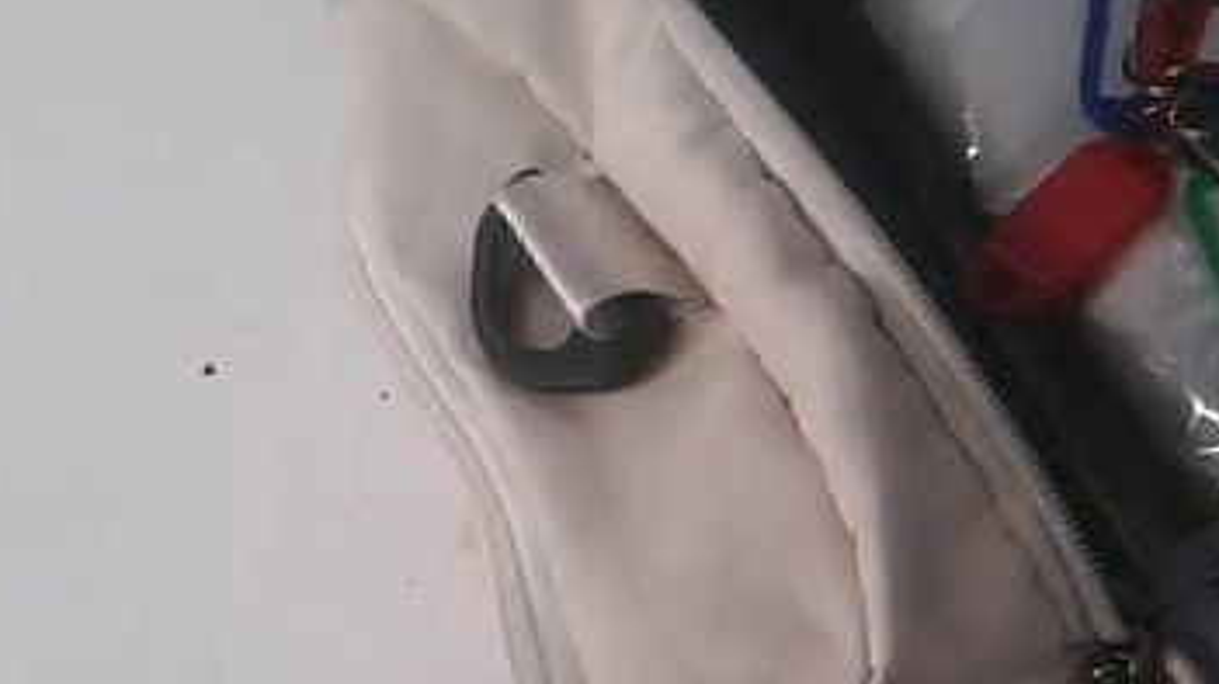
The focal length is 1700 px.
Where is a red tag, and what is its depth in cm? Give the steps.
Position in the image: (1050, 251)
Endpoints: (989, 314), (1151, 152)
Size in the image = √((1151 - 989)² + (314 - 152)²) = 229 px
Actual size ≈ 4.3 cm
Depth = focal length · actual size / size in the image = 1700 · 4.3 / 229 = 31.9 cm
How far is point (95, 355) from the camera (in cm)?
48.4
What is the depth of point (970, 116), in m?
0.348
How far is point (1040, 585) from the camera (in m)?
0.251
